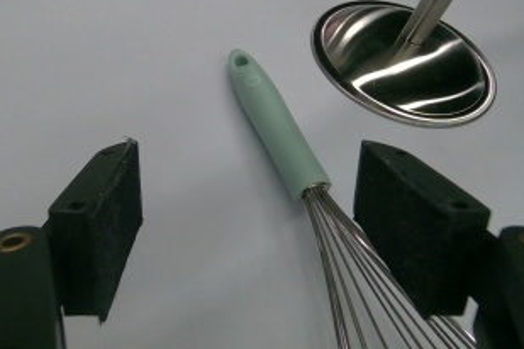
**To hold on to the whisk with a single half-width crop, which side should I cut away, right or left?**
left

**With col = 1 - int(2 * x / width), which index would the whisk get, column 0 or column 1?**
column 0

